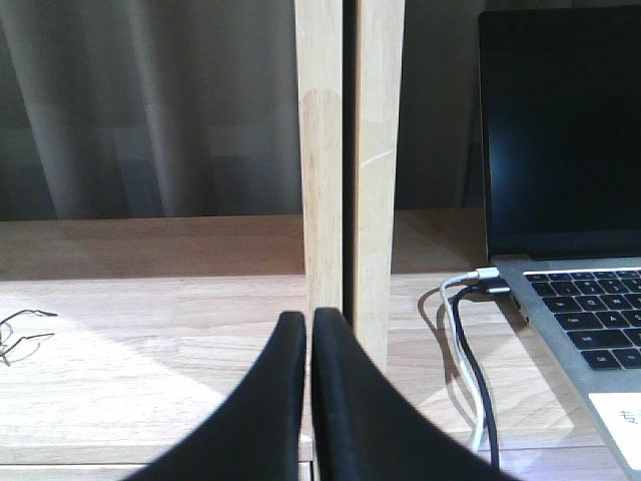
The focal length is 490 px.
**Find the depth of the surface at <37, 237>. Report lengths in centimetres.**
53.0 cm

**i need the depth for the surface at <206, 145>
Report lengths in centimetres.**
61.9 cm

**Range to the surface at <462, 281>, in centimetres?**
42.7 cm

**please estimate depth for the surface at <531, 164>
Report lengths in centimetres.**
43.8 cm

